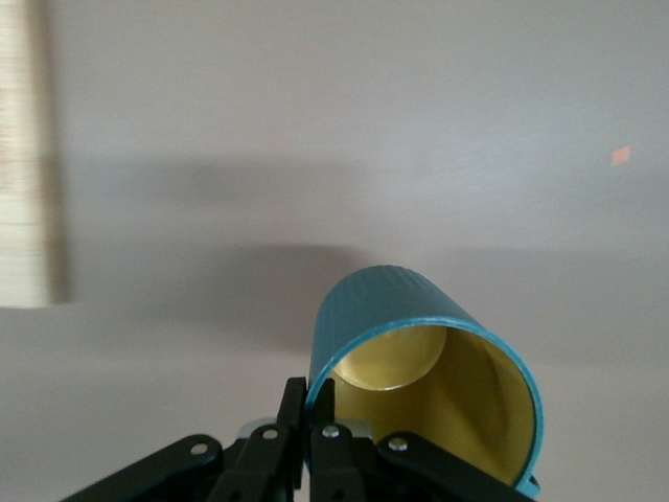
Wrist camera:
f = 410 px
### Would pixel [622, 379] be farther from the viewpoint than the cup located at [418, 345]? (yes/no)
yes

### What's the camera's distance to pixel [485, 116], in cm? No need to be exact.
29 centimeters

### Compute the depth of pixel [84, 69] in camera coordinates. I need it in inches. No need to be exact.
11 inches

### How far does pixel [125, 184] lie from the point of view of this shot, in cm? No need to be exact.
30 centimeters

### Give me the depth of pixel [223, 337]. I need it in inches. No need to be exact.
13 inches

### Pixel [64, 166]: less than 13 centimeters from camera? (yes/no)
no

